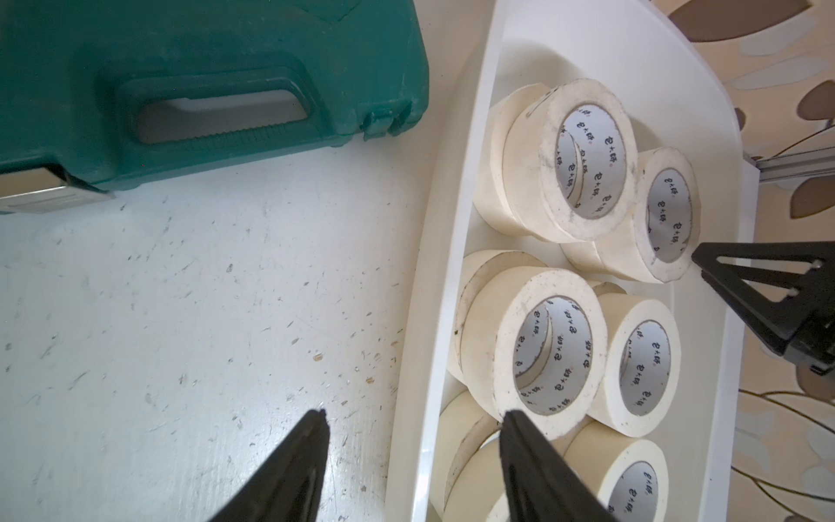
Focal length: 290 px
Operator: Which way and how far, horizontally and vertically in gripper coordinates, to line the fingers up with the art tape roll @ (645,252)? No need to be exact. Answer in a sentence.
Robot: Aligning the claw with the art tape roll @ (645,252) in the end effector's frame takes 8 inches to the right and 1 inch down.
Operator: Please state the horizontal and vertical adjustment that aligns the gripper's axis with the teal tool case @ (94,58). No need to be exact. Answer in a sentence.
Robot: The gripper should go 5 inches to the left and 4 inches up.
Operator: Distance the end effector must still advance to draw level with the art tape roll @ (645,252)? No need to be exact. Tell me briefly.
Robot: Looks like 7 inches.
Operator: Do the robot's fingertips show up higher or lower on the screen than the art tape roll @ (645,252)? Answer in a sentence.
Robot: The robot's fingertips are lower in the image.
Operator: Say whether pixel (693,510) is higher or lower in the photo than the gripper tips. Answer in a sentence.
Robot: In the photo, pixel (693,510) appears lower than the gripper tips.
